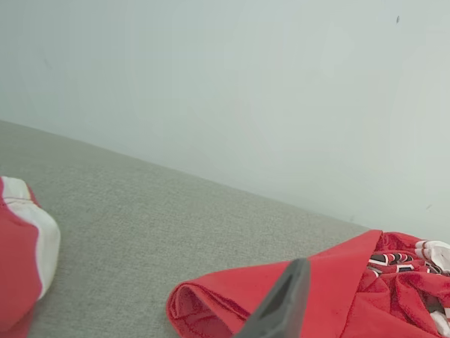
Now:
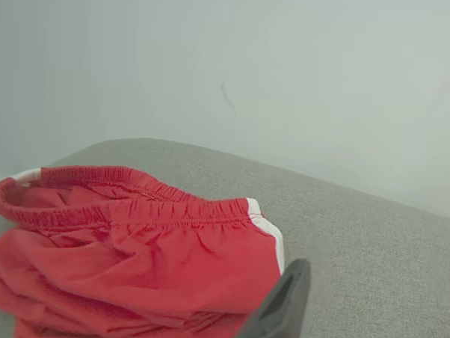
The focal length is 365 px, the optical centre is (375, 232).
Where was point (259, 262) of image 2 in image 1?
[3, 261]
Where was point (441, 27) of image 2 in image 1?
[307, 10]
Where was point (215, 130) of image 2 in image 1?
[34, 104]
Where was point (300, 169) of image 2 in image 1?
[147, 156]
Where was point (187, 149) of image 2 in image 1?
out of view
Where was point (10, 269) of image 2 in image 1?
out of view
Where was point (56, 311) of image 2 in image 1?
out of view
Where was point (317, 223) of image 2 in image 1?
[135, 214]
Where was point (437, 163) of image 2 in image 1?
[308, 156]
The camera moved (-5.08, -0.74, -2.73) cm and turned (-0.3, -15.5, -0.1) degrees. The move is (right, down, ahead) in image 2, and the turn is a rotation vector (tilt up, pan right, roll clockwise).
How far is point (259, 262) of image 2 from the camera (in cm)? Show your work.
Match in image 1: (3, 261)
Lens distortion: too large to triangulate
Depth by eye ≈ 22.7 cm
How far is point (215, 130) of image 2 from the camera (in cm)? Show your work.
Match in image 1: (34, 104)
Lens distortion: too large to triangulate
Depth by eye ≈ 59.2 cm
